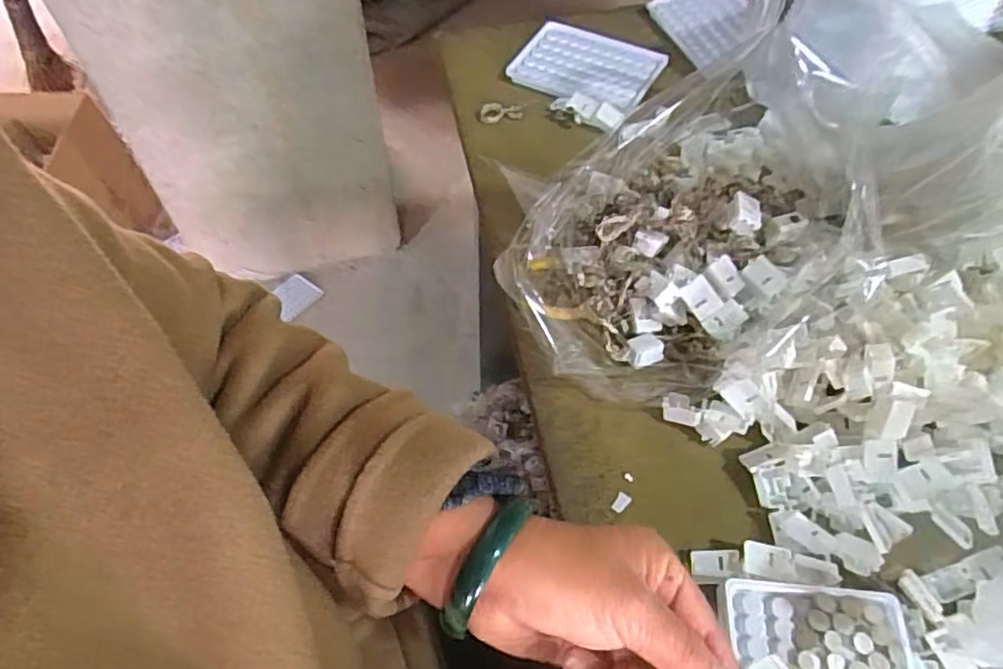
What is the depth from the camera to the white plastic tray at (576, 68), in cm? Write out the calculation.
Opposite edges: (519, 50), (649, 89)
Physical span parallel to the image plane ≈ 13.1 cm
Span in the image = √((649 - 519)² + (89 - 50)²) = 136 px
Focal length ≈ 620 px
Distance = focal length · physical span / span in the image = 620 · 13.1 / 136 = 59.7 cm
